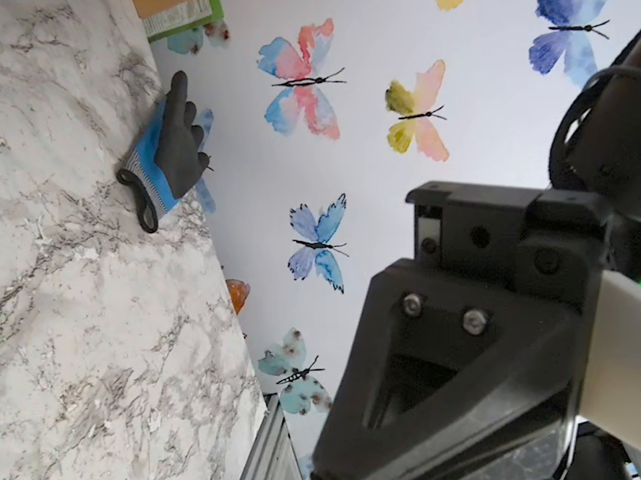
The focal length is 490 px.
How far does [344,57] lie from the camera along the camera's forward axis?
71.3 cm

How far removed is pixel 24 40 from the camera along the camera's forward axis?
41.2cm

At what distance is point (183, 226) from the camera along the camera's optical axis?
0.62m

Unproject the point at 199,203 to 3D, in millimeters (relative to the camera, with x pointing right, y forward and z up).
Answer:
(-190, 766, 48)

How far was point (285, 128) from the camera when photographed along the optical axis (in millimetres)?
736

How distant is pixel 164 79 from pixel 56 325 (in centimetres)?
45.4

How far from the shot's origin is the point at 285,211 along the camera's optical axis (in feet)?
2.48

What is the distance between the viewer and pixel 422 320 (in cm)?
13.7

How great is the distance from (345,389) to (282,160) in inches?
25.38

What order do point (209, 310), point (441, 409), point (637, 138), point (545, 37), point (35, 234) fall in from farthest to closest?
1. point (545, 37)
2. point (209, 310)
3. point (35, 234)
4. point (637, 138)
5. point (441, 409)

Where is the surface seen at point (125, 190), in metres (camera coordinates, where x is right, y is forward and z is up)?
(-0.203, 0.506, 0.045)

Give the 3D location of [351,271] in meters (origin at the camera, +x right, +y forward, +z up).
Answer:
(0.047, 0.761, -0.051)

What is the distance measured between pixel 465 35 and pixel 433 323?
0.64m

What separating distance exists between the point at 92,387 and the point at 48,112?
0.22m

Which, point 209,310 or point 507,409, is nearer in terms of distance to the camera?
point 507,409

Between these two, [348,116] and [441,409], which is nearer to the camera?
[441,409]

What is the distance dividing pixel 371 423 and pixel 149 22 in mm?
721

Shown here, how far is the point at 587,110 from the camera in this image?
0.645 feet

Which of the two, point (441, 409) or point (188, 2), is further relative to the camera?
point (188, 2)

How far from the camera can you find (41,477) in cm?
29.5

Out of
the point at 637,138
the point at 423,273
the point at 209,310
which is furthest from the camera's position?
the point at 209,310

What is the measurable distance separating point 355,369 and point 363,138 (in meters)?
0.63

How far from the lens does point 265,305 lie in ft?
2.57
